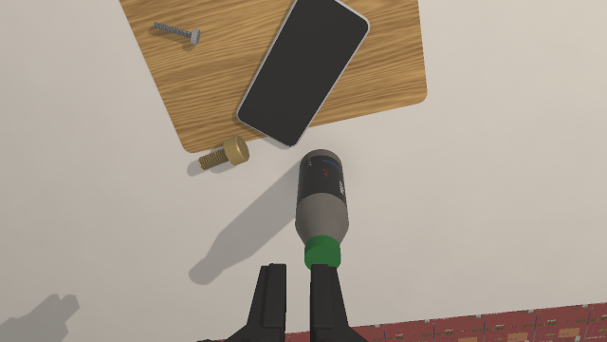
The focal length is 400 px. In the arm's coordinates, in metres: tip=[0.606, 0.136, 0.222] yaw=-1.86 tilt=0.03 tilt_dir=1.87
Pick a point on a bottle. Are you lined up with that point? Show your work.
Bottle: pixel (321, 208)
Going straight down, the gripper lands at: (309, 77)
Gap right in the picture ≈ 0.014 m
Gap up in the picture ≈ -0.087 m
Picture right, in the arm's axes = (cos(yaw), sin(yaw)) = (cos(-1.86), sin(-1.86)) = (-0.285, -0.958)
Picture up, in the arm's axes = (-sin(yaw), cos(yaw)) = (0.958, -0.285)
Move = gap right × picture right + gap up × picture up = 0.014 × (-0.285, -0.958) + (-0.087) × (0.958, -0.285) = (-0.087, 0.011) m
Goal = tip + move = (0.606, 0.136) + (-0.087, 0.011) = (0.519, 0.147) m
Length of the move = √((-0.087)² + 0.011²) = 0.088 m
Lined up (within 0.02 m)? 0.088 ≥ 0.02, so no
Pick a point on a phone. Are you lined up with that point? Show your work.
Phone: pixel (302, 68)
Going straight down, the gripper lands at: (309, 77)
Gap right in the picture ≈ -0.008 m
Gap up in the picture ≈ 0.008 m
Picture right, in the arm's axes = (cos(yaw), sin(yaw)) = (cos(-1.86), sin(-1.86)) = (-0.285, -0.958)
Picture up, in the arm's axes = (-sin(yaw), cos(yaw)) = (0.958, -0.285)
Move = gap right × picture right + gap up × picture up = -0.008 × (-0.285, -0.958) + 0.008 × (0.958, -0.285) = (0.010, 0.005) m
Goal = tip + move = (0.606, 0.136) + (0.010, 0.005) = (0.616, 0.141) m
Length of the move = √(0.010² + 0.005²) = 0.011 m
Lined up (within 0.02 m)? 0.011 < 0.02, so yes
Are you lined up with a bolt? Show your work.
Bolt: pixel (230, 152)
Going straight down, the gripper lands at: (309, 77)
Gap right in the picture ≈ -0.081 m
Gap up in the picture ≈ -0.076 m
Picture right, in the arm's axes = (cos(yaw), sin(yaw)) = (cos(-1.86), sin(-1.86)) = (-0.285, -0.958)
Picture up, in the arm's axes = (-sin(yaw), cos(yaw)) = (0.958, -0.285)
Move = gap right × picture right + gap up × picture up = -0.081 × (-0.285, -0.958) + (-0.076) × (0.958, -0.285) = (-0.050, 0.099) m
Goal = tip + move = (0.606, 0.136) + (-0.050, 0.099) = (0.556, 0.235) m
Length of the move = √((-0.050)² + 0.099²) = 0.111 m
Lined up (within 0.02 m)? 0.111 ≥ 0.02, so no
